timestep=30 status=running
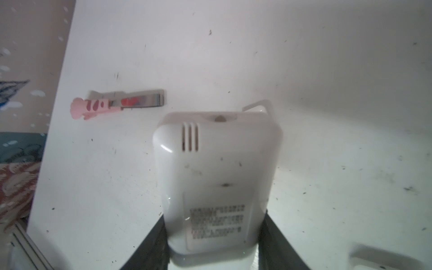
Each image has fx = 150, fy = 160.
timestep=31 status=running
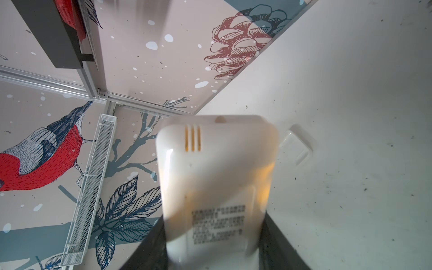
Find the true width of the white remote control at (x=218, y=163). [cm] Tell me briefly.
Around 5.1 cm across.

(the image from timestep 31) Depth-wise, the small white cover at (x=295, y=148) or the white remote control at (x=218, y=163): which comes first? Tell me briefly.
the white remote control

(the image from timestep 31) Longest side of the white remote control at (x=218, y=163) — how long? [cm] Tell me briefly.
I'd guess 7.1 cm.

